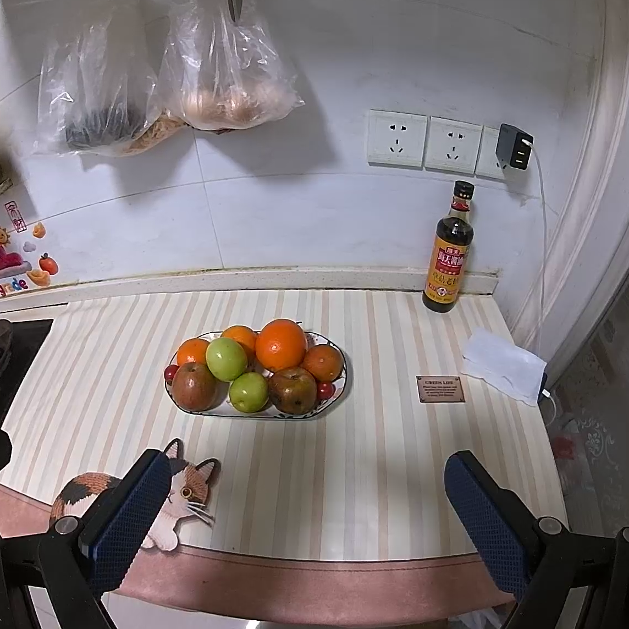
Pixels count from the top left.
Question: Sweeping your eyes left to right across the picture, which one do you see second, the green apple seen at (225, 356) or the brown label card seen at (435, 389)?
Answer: the brown label card

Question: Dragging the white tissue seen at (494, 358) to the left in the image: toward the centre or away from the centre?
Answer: toward the centre

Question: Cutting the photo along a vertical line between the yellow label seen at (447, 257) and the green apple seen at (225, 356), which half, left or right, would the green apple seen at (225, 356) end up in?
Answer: left

